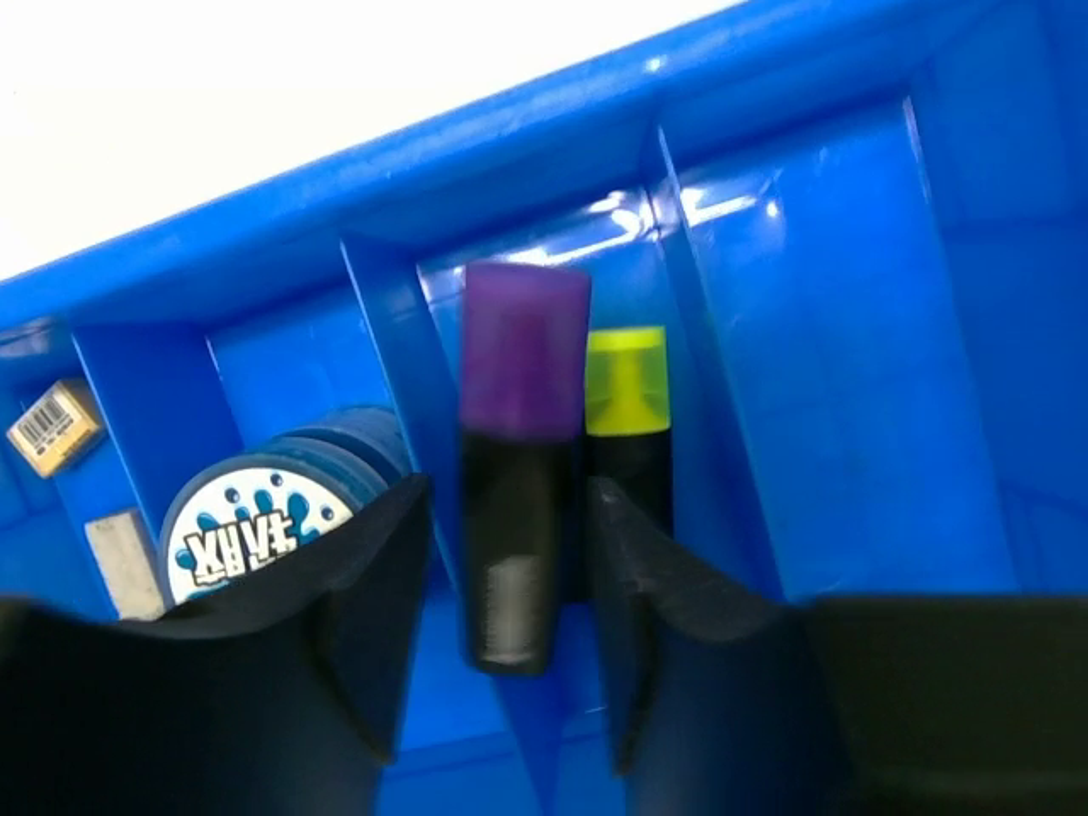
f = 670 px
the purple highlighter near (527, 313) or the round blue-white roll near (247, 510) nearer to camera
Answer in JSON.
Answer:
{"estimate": "purple highlighter"}
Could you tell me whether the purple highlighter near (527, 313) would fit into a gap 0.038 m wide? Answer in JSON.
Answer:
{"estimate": true}
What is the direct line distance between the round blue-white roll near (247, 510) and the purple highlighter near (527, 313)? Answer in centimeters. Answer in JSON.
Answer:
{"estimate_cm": 9.3}
